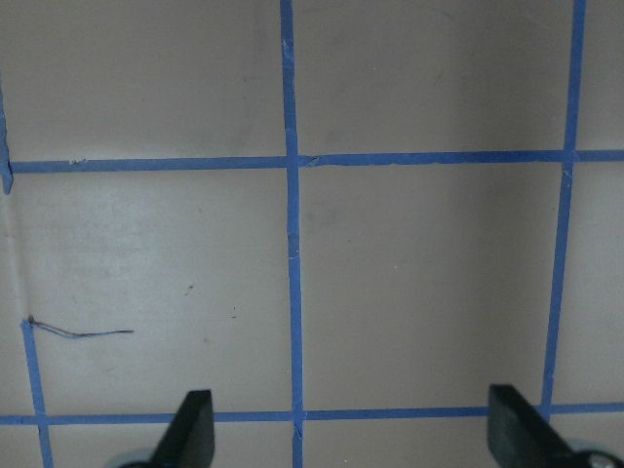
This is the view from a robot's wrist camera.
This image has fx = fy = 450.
The point at <368, 279> lies at roughly 412 mm from the camera.
The point at <391, 441> lies at roughly 444 mm from the camera.
The point at <3, 312> lies at roughly 415 mm from the camera.
The point at <79, 322> lies at roughly 417 mm from the camera.
The point at <378, 40> lies at roughly 372 mm from the camera.
The point at <127, 152> lies at roughly 388 mm from the camera.
The point at <526, 42> appears at a camera distance of 373 mm.
A straight line from the point at <378, 40> to the point at <127, 152> would be 231 mm long.
